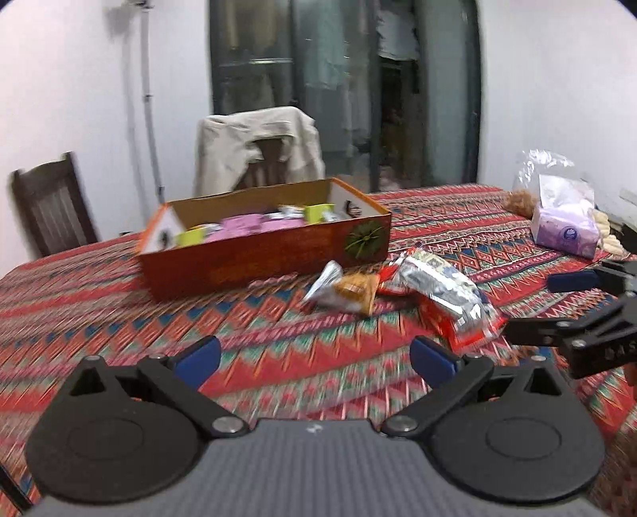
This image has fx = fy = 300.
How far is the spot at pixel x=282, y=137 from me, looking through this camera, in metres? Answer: 1.17m.
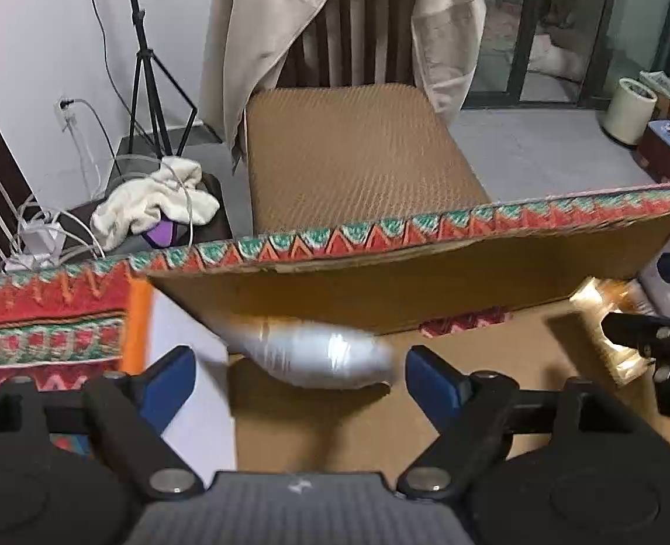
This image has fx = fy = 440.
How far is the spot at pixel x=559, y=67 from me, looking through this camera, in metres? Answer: 2.05m.
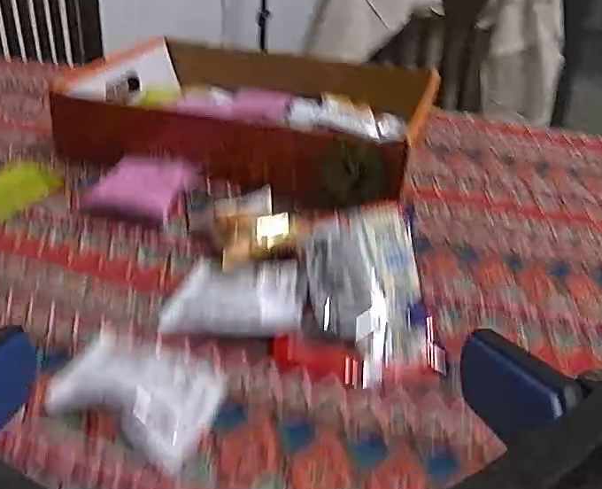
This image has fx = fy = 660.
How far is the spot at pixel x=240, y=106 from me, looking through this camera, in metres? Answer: 0.69m.
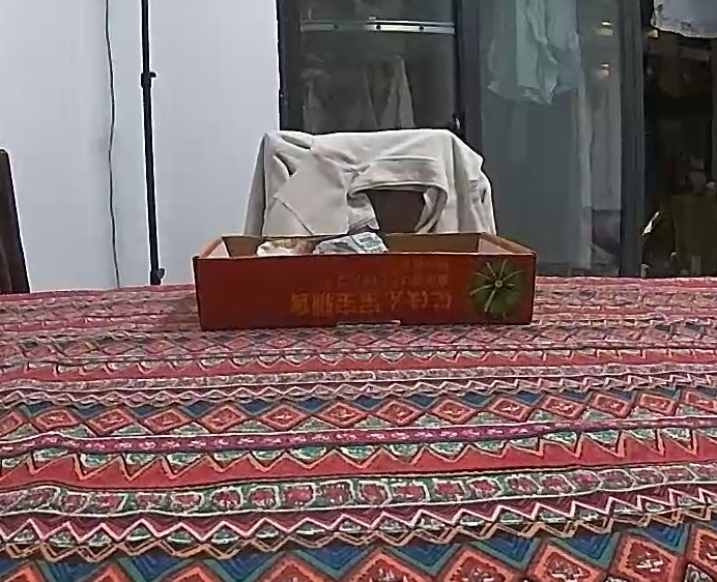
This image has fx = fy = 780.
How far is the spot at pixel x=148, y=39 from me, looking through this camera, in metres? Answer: 2.07m.
